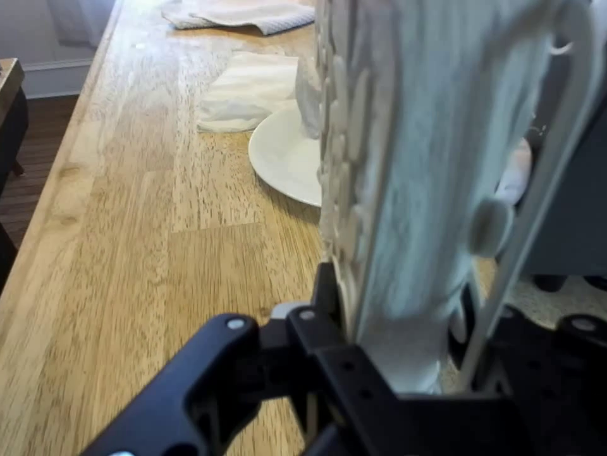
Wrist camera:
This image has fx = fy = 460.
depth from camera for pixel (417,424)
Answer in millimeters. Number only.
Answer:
80
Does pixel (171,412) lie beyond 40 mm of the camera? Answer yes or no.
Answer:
Yes.
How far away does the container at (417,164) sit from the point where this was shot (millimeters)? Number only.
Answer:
96
